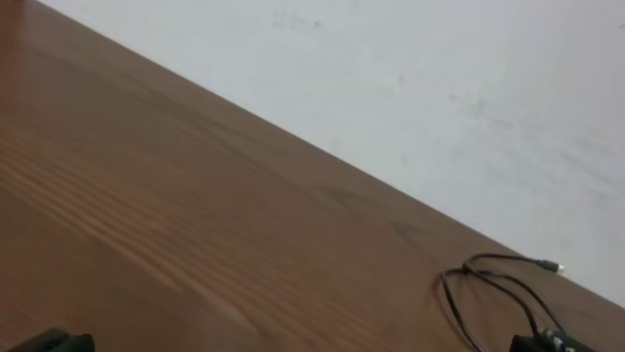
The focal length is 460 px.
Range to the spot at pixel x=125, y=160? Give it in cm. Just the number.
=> 42
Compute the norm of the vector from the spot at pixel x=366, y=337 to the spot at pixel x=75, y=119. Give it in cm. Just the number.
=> 34
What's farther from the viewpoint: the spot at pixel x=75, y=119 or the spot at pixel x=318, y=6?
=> spot at pixel x=318, y=6
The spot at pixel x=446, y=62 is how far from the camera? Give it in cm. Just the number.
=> 56
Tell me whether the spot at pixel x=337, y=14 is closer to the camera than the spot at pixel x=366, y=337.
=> No
